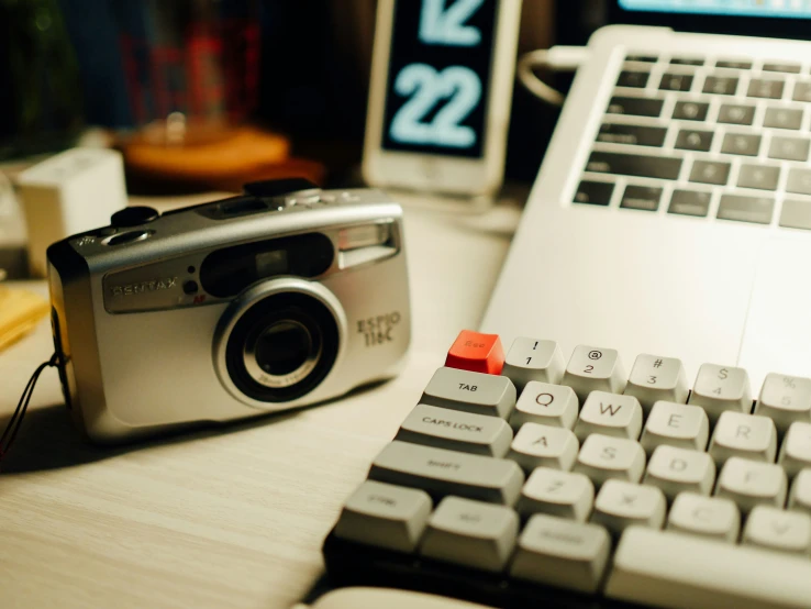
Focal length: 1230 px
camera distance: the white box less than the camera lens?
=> no
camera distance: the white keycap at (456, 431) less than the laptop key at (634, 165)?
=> yes
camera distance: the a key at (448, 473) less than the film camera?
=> yes
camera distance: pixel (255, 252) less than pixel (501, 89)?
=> yes
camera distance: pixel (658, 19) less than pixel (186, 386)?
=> no
